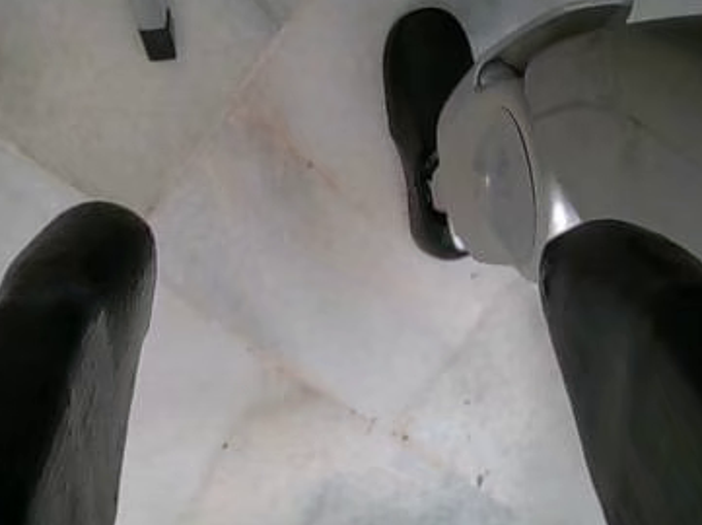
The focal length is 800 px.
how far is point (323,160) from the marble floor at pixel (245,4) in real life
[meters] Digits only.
0.132
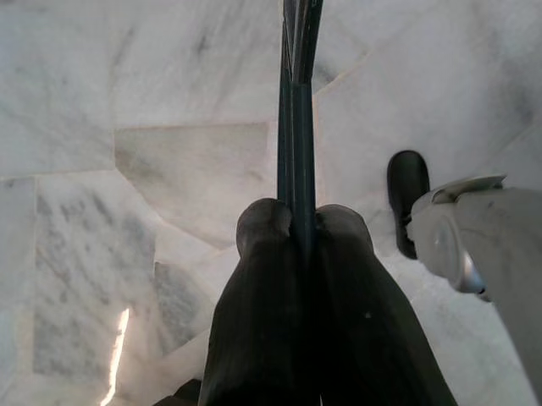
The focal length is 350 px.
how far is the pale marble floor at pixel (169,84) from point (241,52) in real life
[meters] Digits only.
0.158
